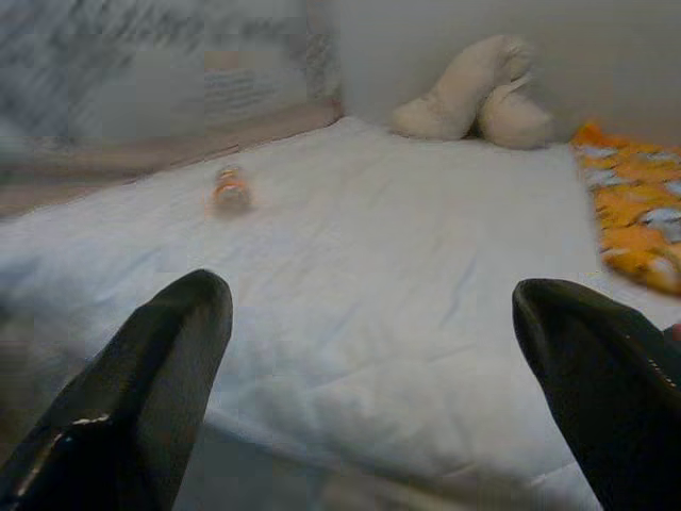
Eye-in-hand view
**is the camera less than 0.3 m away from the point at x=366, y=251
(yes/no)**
no

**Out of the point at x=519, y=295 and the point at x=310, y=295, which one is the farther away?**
the point at x=310, y=295

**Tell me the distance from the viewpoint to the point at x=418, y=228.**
roughly 0.680 m

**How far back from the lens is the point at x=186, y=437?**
roughly 0.075 m

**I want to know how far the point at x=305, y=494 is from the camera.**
roughly 0.419 m

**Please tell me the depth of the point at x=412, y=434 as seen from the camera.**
roughly 0.374 m

